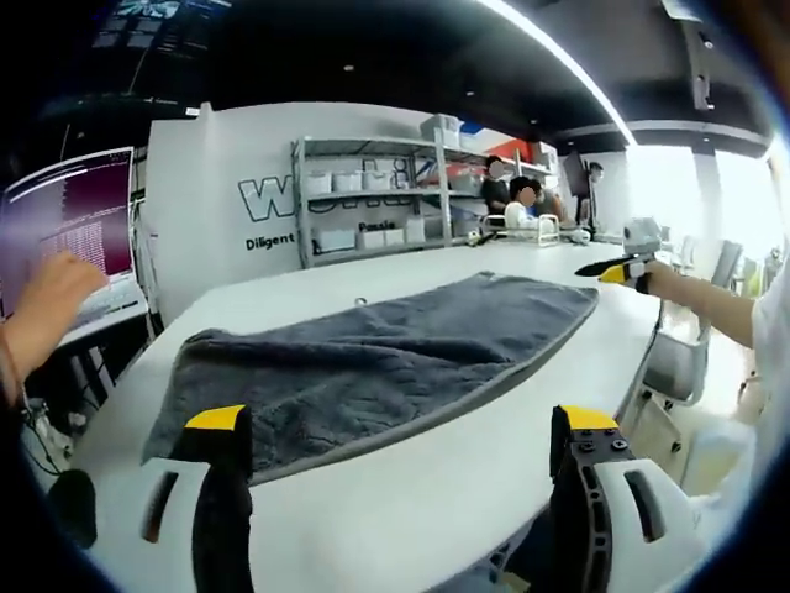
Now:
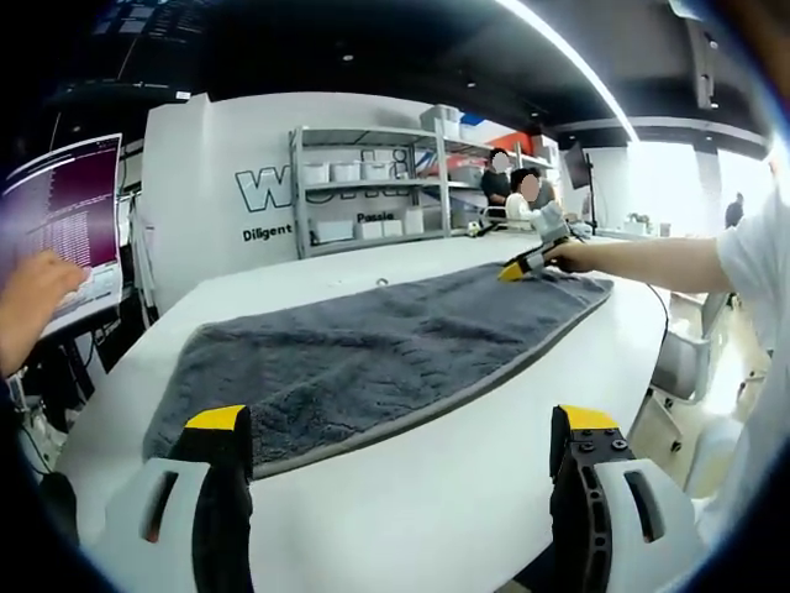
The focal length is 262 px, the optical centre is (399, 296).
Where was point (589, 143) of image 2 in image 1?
[587, 149]
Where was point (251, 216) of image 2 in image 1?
[254, 226]
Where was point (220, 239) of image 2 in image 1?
[223, 247]
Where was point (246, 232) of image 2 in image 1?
[249, 241]
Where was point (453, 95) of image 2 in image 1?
[453, 104]
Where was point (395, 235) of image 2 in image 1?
[397, 244]
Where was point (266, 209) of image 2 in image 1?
[268, 218]
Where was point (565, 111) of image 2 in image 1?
[564, 117]
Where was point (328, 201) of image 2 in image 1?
[331, 211]
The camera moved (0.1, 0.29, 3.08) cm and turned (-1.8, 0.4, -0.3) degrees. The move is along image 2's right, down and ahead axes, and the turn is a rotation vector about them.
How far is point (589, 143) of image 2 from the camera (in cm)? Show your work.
Match in image 1: (587, 149)
Lens distortion: too large to triangulate
Estimated depth ~ 386.6 cm
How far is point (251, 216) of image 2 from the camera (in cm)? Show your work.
Match in image 1: (254, 226)
Lens distortion: too large to triangulate
Estimated depth ~ 232.6 cm
